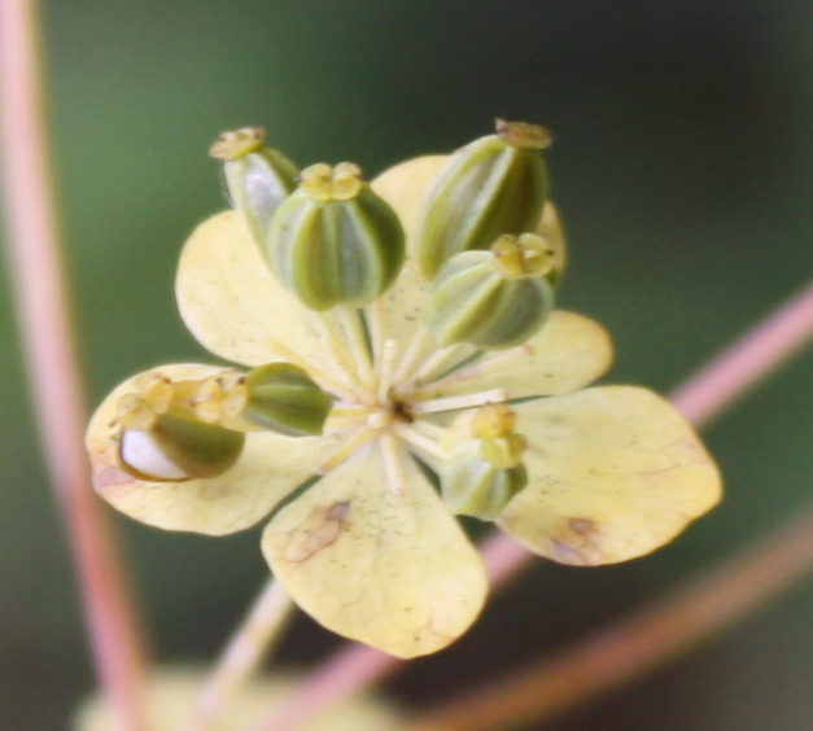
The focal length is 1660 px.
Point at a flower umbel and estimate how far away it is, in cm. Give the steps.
Location: (398, 395)
Opposite edges: (129, 380), (709, 458)
Apparent size = sqrt((709 - 129)**2 + (458 - 380)**2) = 585 px
True size ~ 1.4 cm
Distance = focal length * true size / apparent size = 1660 * 1.4 / 585 = 4.0 cm
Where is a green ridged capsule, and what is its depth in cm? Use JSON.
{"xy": [485, 193], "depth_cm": 3.9}
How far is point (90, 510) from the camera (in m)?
0.046
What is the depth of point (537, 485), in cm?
4.1
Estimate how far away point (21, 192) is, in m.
0.047
